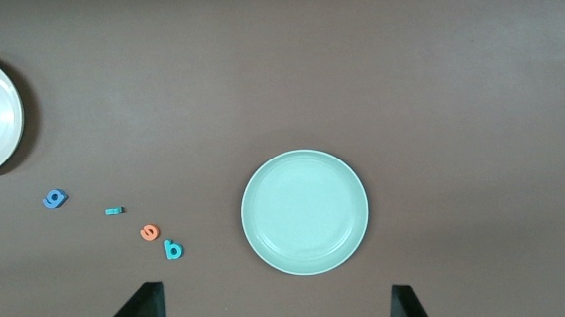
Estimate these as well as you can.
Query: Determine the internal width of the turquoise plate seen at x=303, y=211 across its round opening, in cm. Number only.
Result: 19
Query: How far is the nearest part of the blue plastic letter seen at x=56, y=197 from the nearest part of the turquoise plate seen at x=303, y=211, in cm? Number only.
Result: 29
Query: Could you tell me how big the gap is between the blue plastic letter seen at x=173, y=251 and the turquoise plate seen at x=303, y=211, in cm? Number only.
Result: 11
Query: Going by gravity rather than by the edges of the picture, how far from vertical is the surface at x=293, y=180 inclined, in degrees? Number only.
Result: 89
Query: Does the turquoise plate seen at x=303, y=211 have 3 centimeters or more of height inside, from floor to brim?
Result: No.
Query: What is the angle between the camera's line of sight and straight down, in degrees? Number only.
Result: 6
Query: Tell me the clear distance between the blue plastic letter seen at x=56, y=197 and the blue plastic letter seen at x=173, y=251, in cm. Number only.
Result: 17
